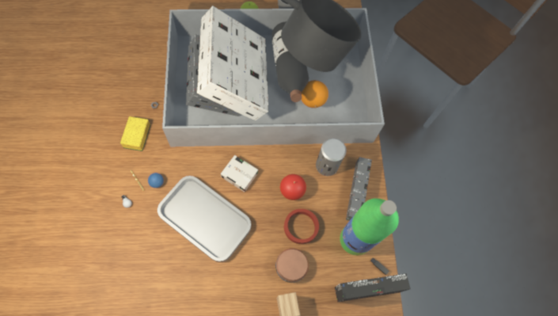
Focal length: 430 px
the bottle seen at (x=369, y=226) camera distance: 37.4 in
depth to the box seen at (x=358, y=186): 47.2 in
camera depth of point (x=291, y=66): 46.8 in
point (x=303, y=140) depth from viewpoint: 49.8 in
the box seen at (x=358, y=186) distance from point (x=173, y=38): 28.2 in
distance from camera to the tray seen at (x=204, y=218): 46.5 in
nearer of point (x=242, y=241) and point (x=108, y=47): Point (x=242, y=241)
